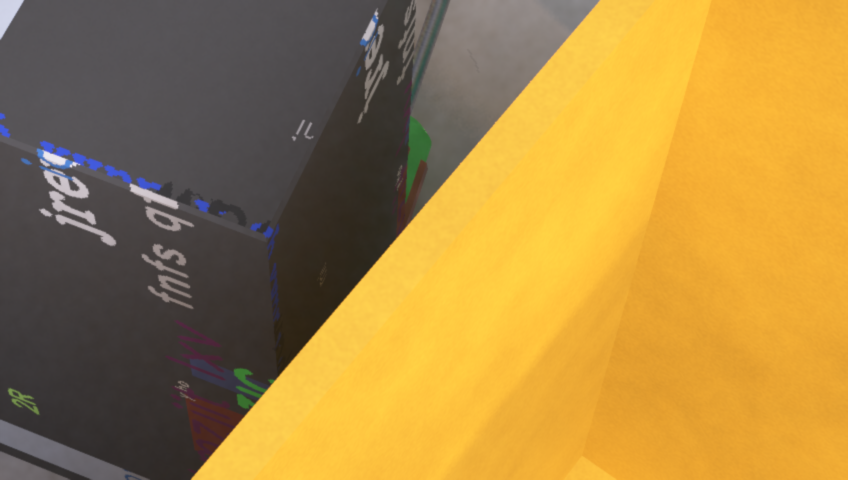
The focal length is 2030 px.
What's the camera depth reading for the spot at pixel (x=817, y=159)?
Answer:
Around 323 mm
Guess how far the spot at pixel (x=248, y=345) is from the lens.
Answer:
Around 360 mm
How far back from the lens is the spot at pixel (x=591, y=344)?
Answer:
Around 399 mm
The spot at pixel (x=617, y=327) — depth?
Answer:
Around 414 mm
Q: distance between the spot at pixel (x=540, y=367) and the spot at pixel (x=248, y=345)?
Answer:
Around 53 mm
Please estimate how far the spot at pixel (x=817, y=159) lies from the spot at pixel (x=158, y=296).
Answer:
Around 116 mm
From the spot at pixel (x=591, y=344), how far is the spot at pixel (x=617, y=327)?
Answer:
Around 17 mm
